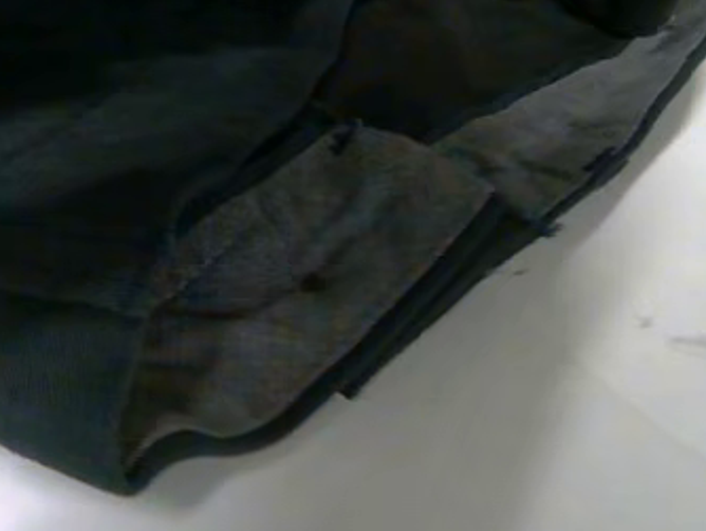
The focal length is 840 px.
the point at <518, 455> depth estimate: 0.155 metres
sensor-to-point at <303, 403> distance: 0.149 metres
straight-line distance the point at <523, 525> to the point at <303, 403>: 0.043 metres
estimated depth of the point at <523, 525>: 0.147 metres
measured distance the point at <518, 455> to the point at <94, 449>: 0.075 metres
